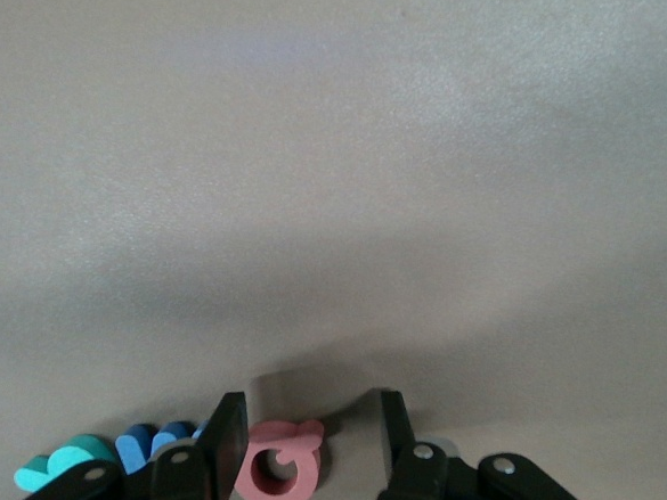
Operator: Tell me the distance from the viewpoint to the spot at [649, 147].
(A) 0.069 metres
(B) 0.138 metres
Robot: B
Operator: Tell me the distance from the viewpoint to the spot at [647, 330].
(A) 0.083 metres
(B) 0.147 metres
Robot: B
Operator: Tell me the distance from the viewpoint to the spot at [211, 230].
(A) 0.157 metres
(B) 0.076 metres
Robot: A
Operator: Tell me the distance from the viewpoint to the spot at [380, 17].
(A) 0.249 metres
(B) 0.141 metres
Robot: B
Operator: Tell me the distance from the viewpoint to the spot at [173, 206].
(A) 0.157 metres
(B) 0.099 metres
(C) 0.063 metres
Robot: A
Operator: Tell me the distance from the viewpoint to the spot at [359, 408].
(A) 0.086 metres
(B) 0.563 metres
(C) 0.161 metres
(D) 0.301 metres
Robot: C
